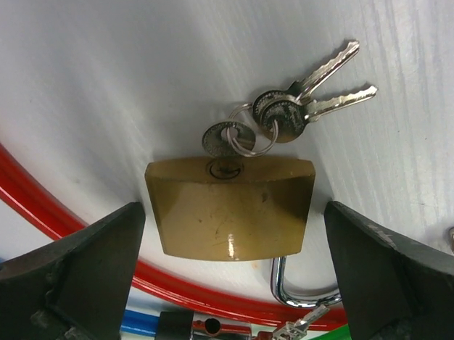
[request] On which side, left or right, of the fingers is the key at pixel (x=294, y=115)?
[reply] Right
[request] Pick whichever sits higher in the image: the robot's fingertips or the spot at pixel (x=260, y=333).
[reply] The robot's fingertips
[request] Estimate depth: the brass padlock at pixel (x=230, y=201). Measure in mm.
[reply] About 125 millimetres
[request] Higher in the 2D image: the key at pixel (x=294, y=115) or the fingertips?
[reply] The key at pixel (x=294, y=115)
